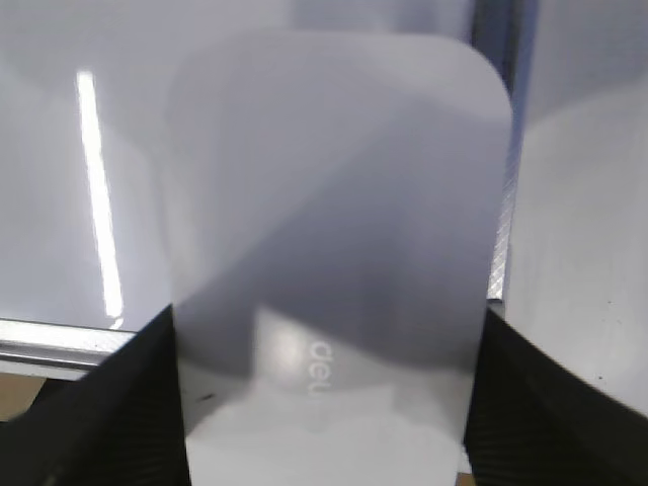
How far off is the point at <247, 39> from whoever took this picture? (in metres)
About 0.083 m
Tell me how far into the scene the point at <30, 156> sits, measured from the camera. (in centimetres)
About 19.9 cm
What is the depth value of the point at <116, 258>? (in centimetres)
About 20.7 cm
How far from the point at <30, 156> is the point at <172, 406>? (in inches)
About 5.7 in
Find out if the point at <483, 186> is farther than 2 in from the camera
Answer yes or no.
Yes
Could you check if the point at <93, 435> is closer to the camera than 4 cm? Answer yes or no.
No
